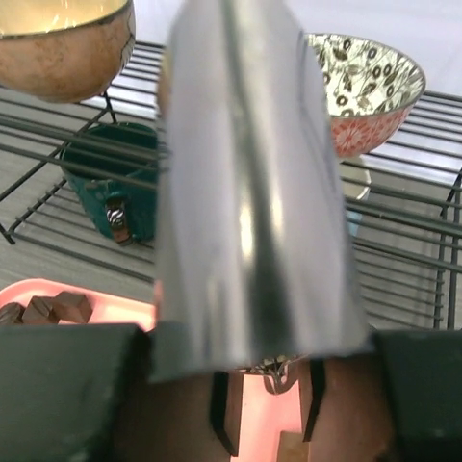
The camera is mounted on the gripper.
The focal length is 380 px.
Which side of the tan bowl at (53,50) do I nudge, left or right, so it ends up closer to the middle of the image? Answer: Left
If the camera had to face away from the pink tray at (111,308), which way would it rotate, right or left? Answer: Right
